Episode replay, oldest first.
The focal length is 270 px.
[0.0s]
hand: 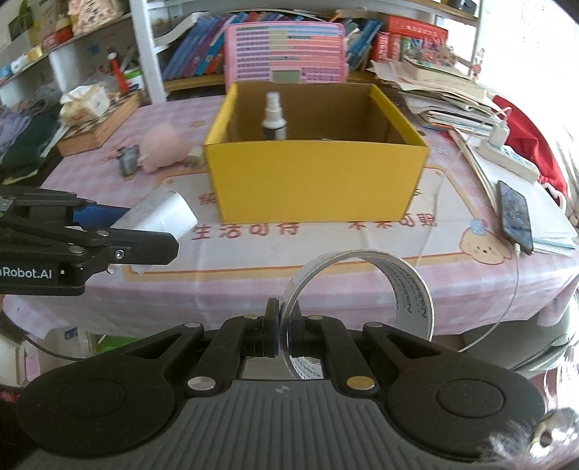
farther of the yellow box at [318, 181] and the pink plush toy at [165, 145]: the pink plush toy
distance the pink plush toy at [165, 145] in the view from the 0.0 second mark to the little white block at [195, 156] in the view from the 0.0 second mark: 55 millimeters
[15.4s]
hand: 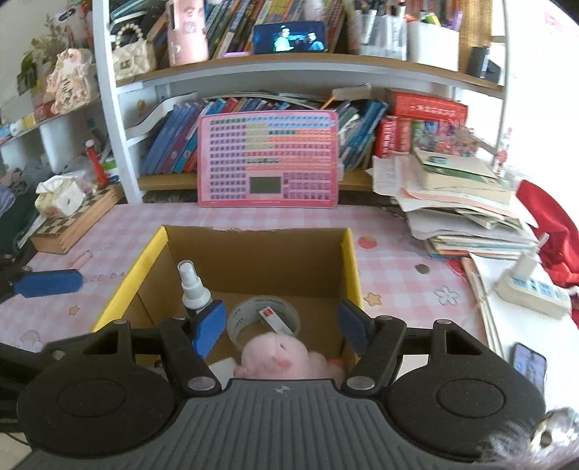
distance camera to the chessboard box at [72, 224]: 503 millimeters
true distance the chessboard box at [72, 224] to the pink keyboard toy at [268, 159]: 493 millimeters
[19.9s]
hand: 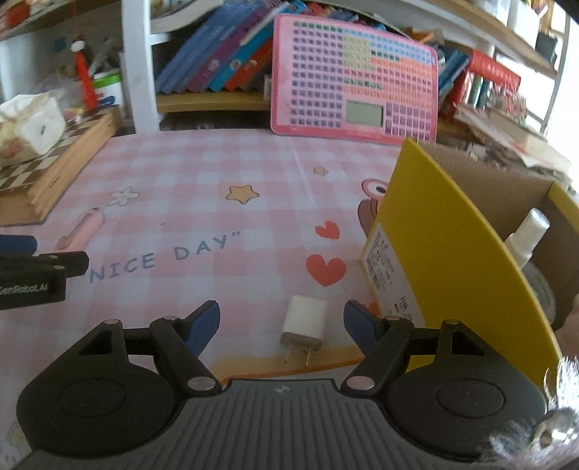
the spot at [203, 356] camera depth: 162 millimeters
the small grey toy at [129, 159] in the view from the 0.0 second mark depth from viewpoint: 406 millimeters
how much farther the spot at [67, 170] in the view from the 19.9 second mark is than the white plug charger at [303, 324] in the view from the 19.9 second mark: 113 millimeters
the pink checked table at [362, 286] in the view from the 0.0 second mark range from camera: 282 millimeters
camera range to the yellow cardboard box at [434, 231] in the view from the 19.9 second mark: 131 millimeters
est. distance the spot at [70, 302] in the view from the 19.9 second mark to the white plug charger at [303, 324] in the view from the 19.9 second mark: 191 millimeters
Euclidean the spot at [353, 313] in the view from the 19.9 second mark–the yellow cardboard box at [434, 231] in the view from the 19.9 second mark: 65 millimeters
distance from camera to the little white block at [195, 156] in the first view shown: 409 millimeters
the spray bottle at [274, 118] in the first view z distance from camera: 354 millimeters
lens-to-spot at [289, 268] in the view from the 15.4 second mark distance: 347 millimeters
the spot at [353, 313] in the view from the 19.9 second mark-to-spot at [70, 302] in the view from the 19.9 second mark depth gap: 52 millimeters
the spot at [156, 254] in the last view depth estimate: 219 millimeters
